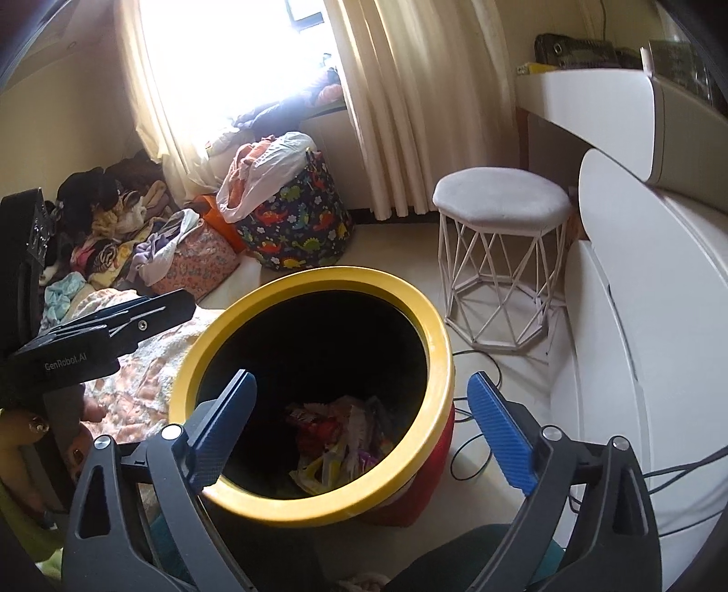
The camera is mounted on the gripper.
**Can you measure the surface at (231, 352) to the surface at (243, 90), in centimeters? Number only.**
178.5

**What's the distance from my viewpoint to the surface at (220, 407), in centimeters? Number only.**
8.6

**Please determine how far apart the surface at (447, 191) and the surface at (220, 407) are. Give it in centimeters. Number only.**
66.3

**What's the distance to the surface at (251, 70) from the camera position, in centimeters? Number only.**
117.7

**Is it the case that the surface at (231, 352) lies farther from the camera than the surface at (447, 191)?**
Nope.

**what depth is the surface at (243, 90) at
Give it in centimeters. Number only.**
127.3

